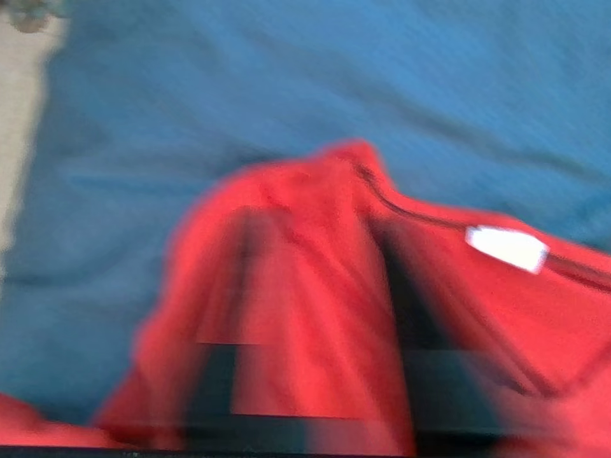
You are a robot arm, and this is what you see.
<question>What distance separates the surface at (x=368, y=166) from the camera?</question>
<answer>Approximately 185 millimetres</answer>
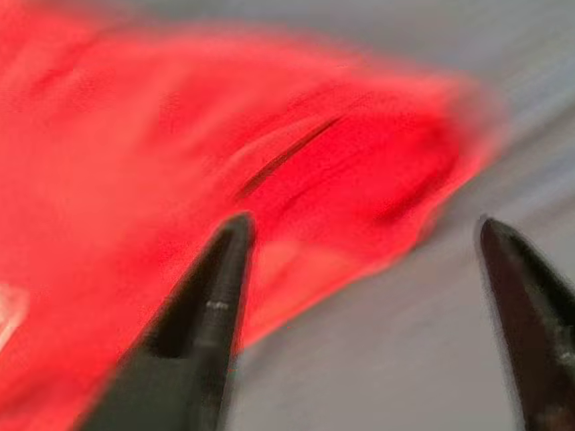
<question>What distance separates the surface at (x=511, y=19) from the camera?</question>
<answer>Approximately 219 millimetres</answer>
